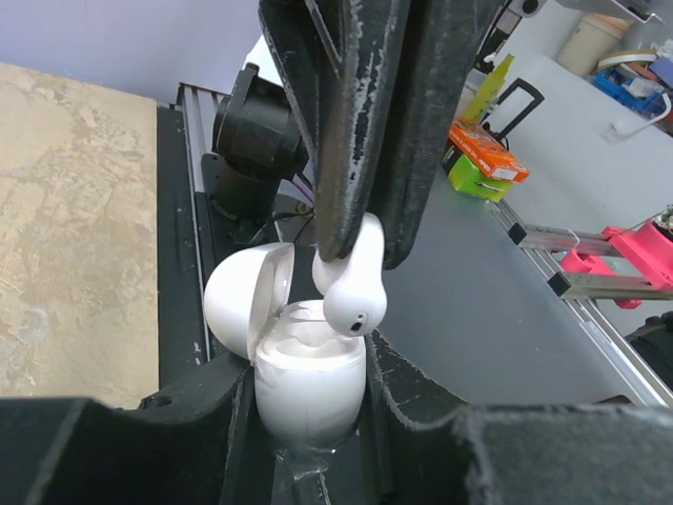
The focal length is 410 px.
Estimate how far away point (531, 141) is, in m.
2.530
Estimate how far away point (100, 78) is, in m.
0.574
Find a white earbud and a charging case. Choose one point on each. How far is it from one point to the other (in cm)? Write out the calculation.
White earbud: at (349, 283), depth ≈ 7.9 cm
Charging case: at (309, 367), depth ≈ 8.0 cm
Gap in the image plane ≈ 1.8 cm
Depth gap = 8.0 − 7.9 = 0.1 cm
Straight-line distance = √(gap in the image plane² + depth gap²) = √(1.8² + 0.1²) = 1.8 cm
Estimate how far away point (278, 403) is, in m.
0.081
